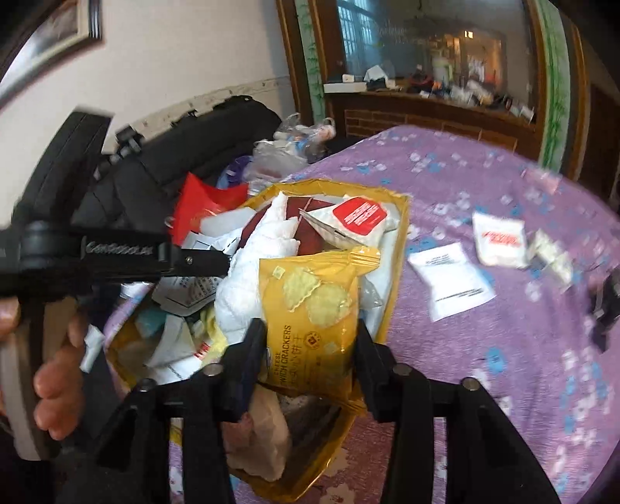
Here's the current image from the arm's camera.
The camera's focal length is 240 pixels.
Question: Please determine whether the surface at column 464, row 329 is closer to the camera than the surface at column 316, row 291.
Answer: no

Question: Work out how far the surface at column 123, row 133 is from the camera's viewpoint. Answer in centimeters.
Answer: 72.9 cm

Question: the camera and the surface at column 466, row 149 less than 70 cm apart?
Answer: yes

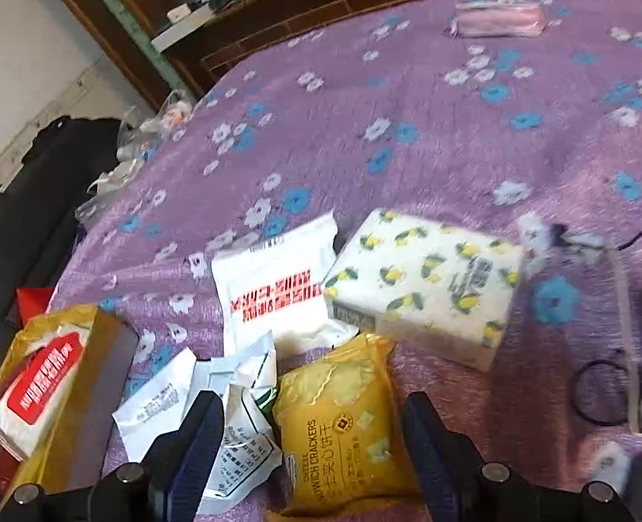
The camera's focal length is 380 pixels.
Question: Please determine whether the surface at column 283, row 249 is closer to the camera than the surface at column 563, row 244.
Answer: no

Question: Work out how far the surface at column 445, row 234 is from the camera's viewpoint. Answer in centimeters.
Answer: 15.3 cm

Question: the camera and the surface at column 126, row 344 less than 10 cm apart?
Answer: no

